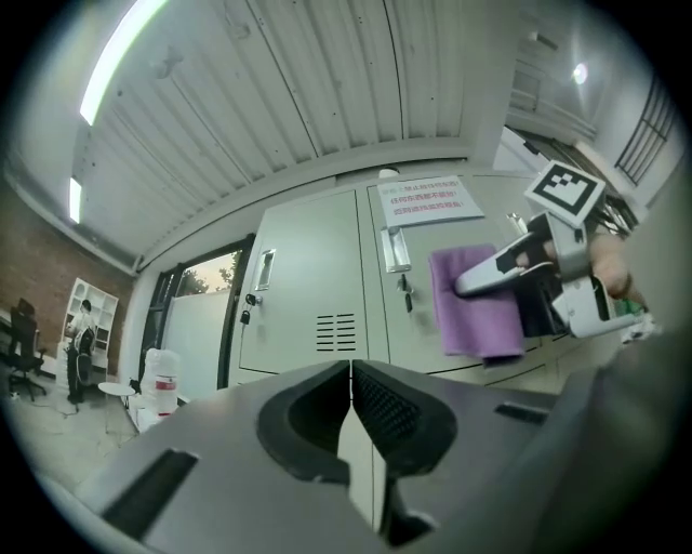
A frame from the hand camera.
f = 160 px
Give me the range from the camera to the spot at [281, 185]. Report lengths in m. I'd estimate 1.22 metres.
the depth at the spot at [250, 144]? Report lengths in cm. I'd say 101 centimetres.
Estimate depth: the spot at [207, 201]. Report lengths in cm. Looks like 142 centimetres.
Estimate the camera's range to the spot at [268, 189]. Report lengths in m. That's 1.23 metres.
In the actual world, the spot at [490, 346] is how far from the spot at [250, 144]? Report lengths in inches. roughly 69 inches
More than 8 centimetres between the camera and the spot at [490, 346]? yes
